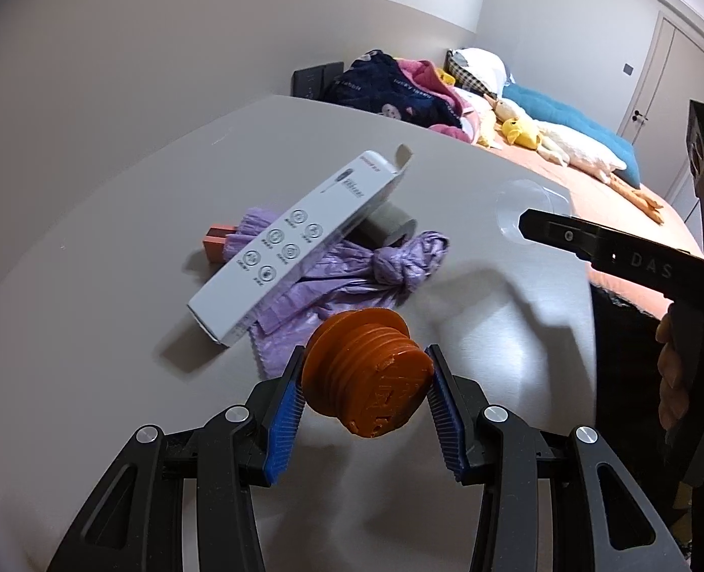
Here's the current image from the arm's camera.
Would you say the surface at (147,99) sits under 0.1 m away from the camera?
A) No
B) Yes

A

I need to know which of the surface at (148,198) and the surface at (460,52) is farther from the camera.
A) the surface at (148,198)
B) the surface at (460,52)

B

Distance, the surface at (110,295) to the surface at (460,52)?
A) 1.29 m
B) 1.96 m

B

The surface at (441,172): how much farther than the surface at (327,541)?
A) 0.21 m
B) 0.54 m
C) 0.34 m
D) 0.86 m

A

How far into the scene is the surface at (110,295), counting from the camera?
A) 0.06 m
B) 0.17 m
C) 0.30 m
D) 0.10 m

B

